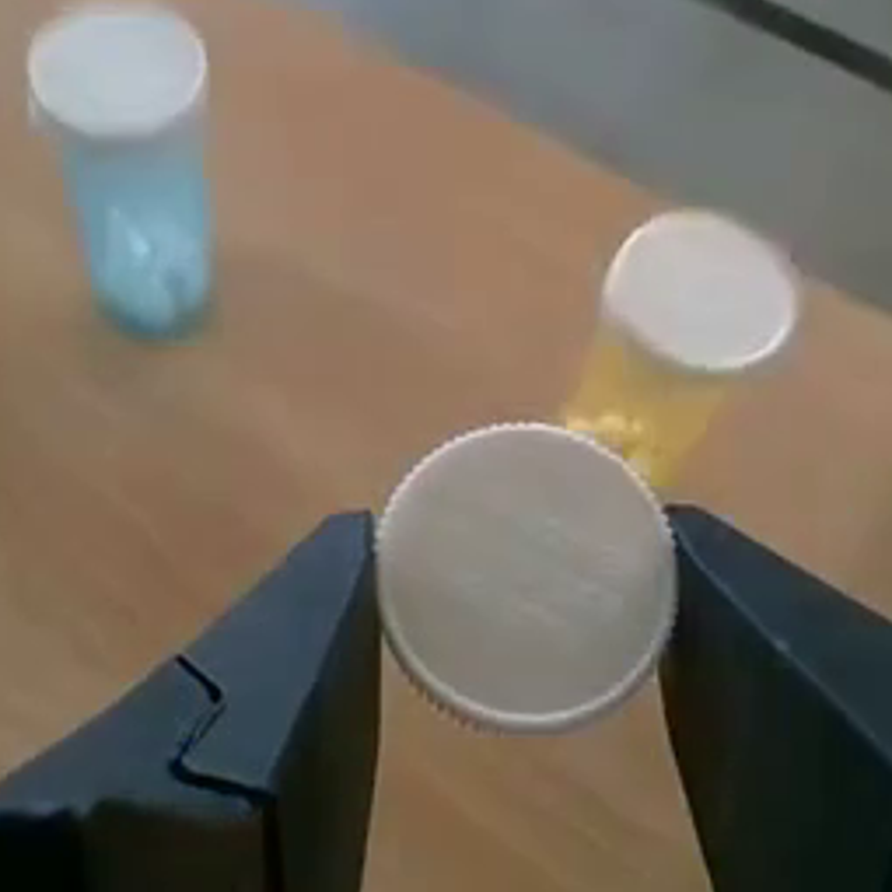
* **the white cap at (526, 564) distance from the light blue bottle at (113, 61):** 4 inches
